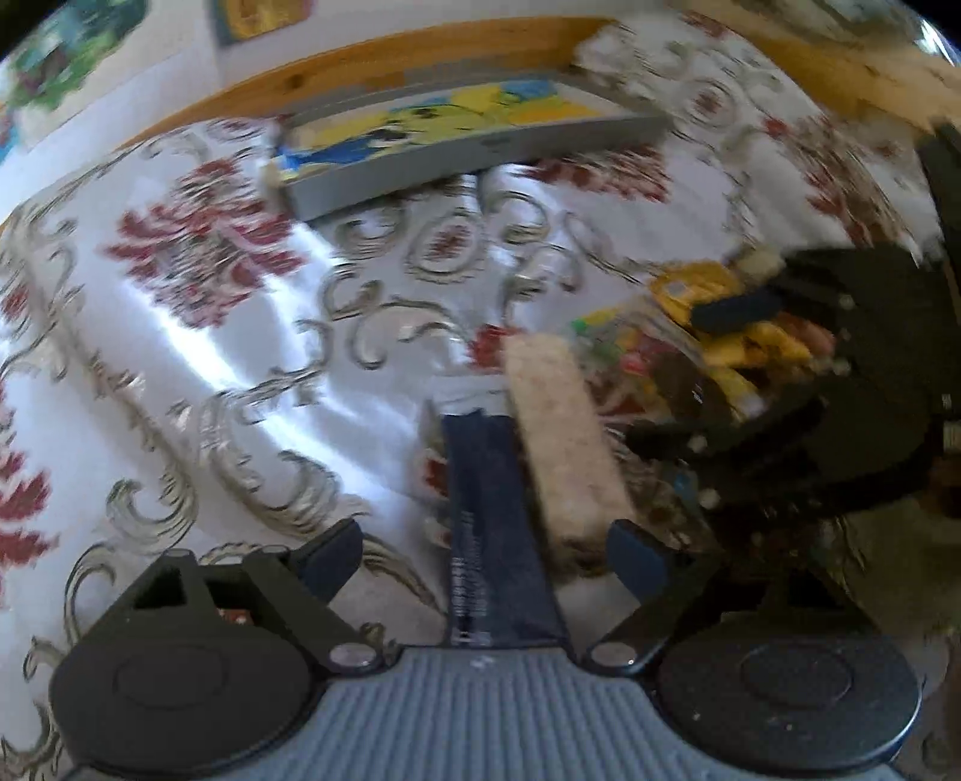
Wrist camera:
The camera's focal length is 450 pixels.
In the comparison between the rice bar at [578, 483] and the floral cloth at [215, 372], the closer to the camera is the rice bar.
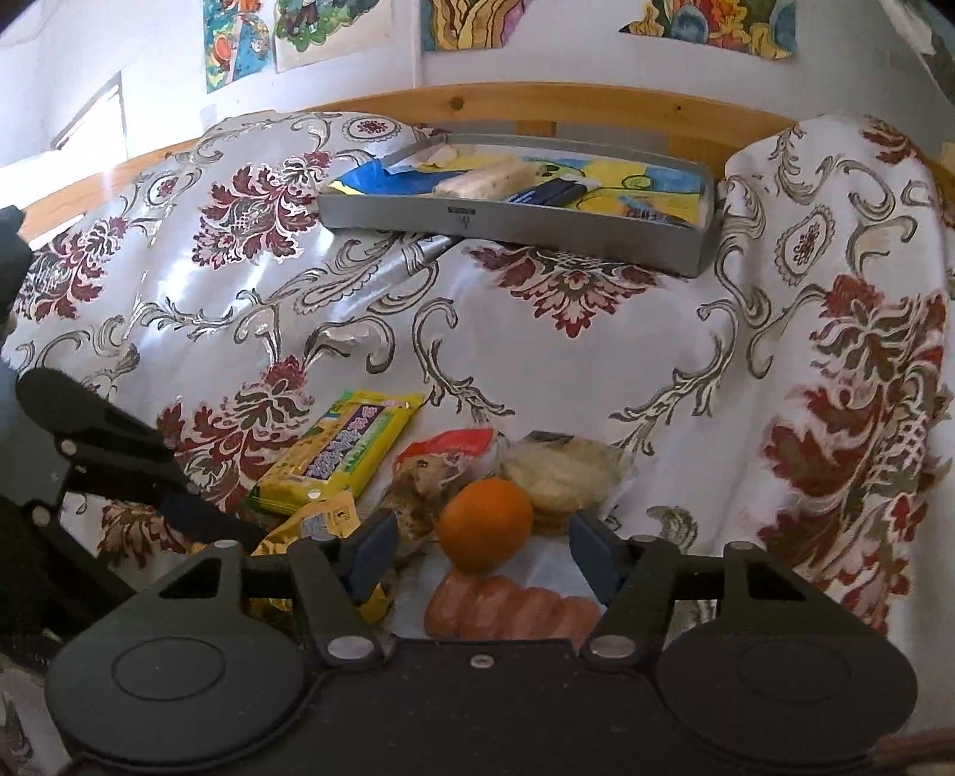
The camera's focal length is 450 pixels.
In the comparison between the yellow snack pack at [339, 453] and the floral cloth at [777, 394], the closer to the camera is the floral cloth.
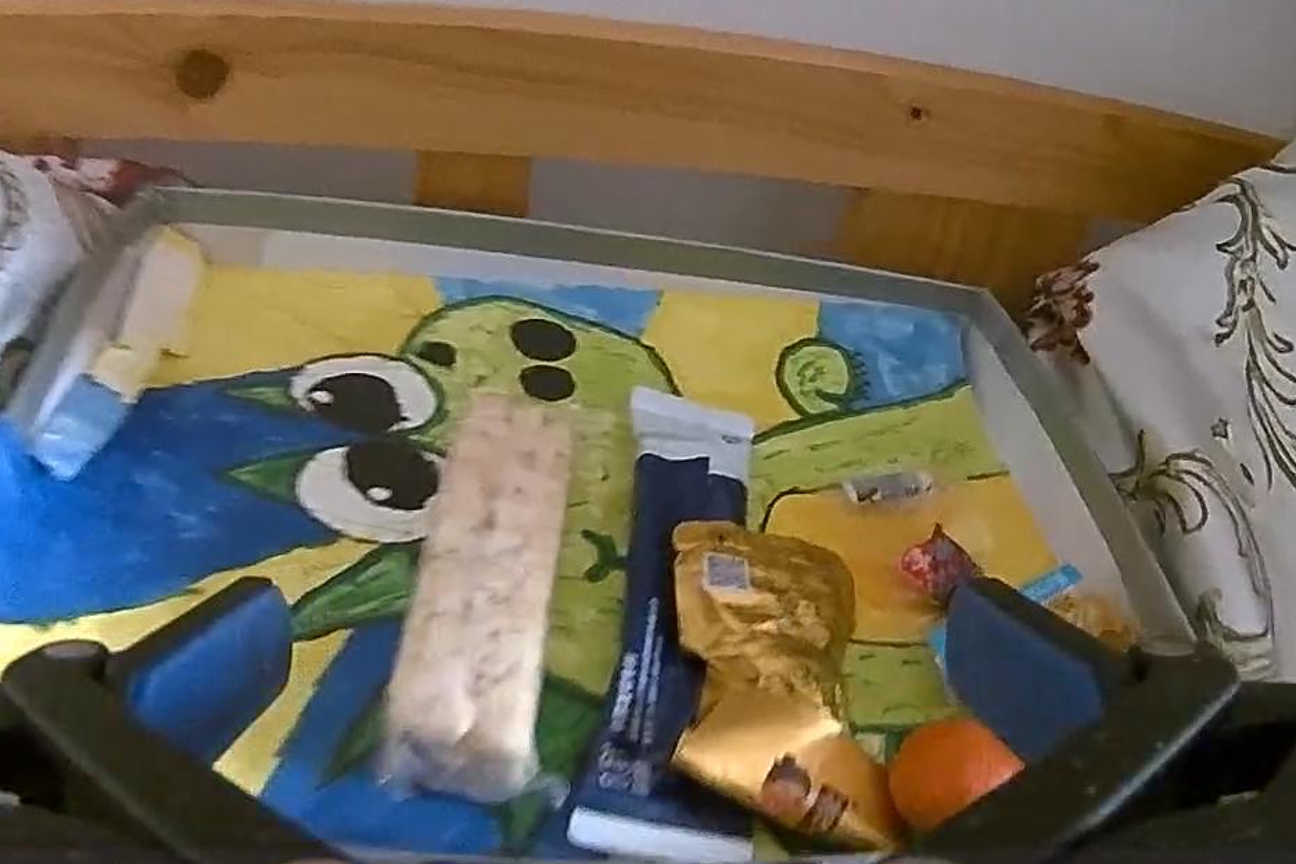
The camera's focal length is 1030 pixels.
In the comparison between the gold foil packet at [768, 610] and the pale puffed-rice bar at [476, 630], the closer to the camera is the pale puffed-rice bar.
